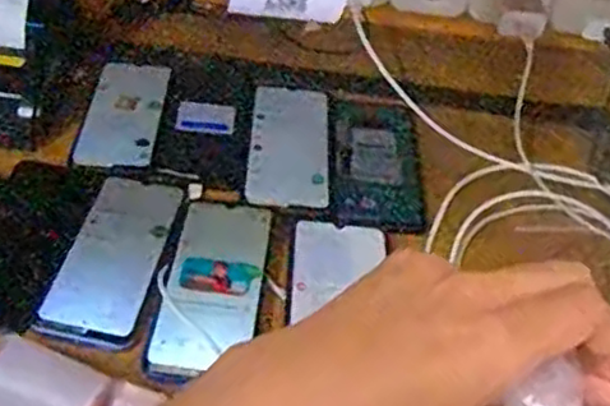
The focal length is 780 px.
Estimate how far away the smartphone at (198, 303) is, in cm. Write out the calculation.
Opposite edges: (226, 205), (183, 382)
Physical size parallel to the image plane ≈ 13.5 cm
Size in pixels = sqrt((226 - 183)^2 + (382 - 205)^2) = 182 px
Distance = focal length * physical size / size in pixels = 780 * 13.5 / 182 = 57.9 cm
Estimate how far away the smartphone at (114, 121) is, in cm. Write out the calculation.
Opposite edges: (134, 64), (107, 169)
Physical size parallel to the image plane ≈ 10.1 cm
Size in pixels = sqrt((134 - 107)^2 + (169 - 64)^2) = 108 px
Distance = focal length * physical size / size in pixels = 780 * 10.1 / 108 = 72.9 cm
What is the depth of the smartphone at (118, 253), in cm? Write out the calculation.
Opposite edges: (138, 180), (77, 344)
Physical size parallel to the image plane ≈ 13.5 cm
Size in pixels = sqrt((138 - 77)^2 + (344 - 180)^2) = 175 px
Distance = focal length * physical size / size in pixels = 780 * 13.5 / 175 = 60.2 cm
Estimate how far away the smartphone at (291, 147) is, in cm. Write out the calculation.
Opposite edges: (285, 88), (285, 208)
Physical size parallel to the image plane ≈ 11.0 cm
Size in pixels = 208 - 88 = 120 px
Distance = focal length * physical size / size in pixels = 780 * 11.0 / 120 = 71.5 cm
